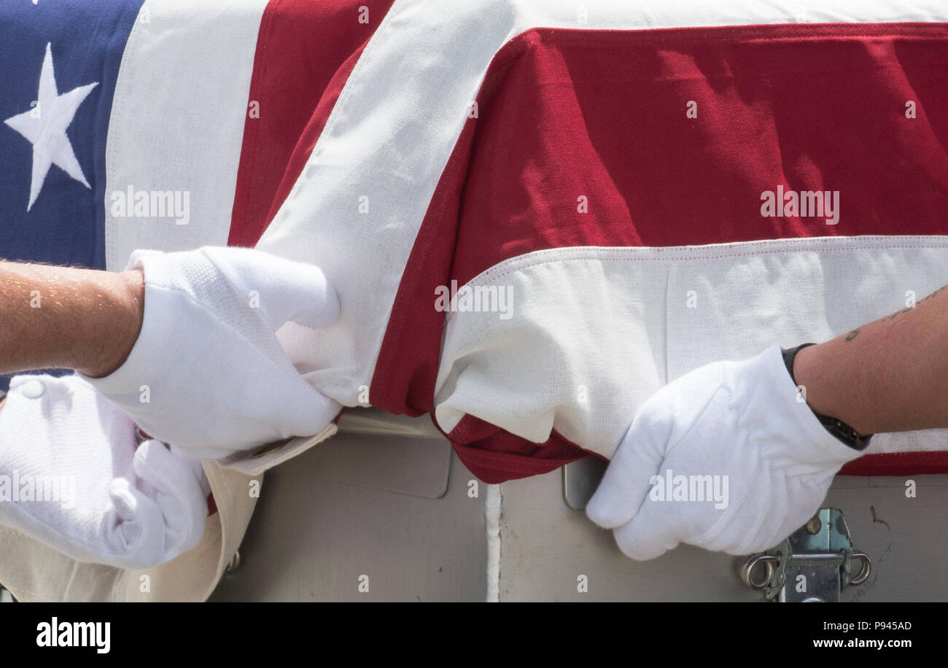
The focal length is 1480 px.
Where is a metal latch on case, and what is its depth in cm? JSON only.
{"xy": [809, 563], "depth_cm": 86.5}
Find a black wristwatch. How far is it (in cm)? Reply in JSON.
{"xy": [825, 418], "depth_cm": 79.9}
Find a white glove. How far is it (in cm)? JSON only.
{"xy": [724, 447], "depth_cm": 81.6}
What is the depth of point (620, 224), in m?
0.85
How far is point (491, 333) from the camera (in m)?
0.81
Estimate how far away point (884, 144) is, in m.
0.88
